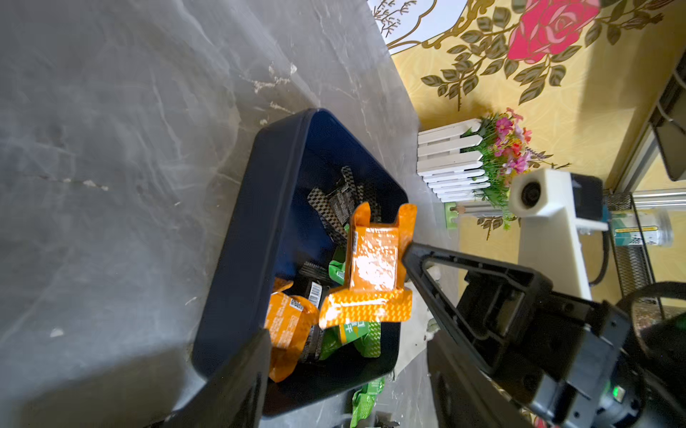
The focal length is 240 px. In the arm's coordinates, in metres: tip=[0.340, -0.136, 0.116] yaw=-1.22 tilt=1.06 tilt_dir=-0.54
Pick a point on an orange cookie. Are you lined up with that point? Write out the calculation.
Orange cookie: pixel (371, 267)
Spot straight below the gripper: (246, 311)
Gap right in the image ≈ 0.065 m
Gap up in the image ≈ 0.019 m
Image right, in the arm's axes = (cos(yaw), sin(yaw)) = (cos(-1.22), sin(-1.22)) = (0.344, -0.939)
Image up, in the arm's axes = (-sin(yaw), cos(yaw)) = (0.939, 0.344)
Move = gap right * image right + gap up * image up = 0.065 * (0.344, -0.939) + 0.019 * (0.939, 0.344) = (0.040, -0.054) m
Target = tip + move = (0.340, -0.136) + (0.040, -0.054) = (0.380, -0.190) m
Length of the move = sqrt(0.040^2 + (-0.054)^2) = 0.067 m
Lined up (within 0.02 m)? 0.067 >= 0.02, so no
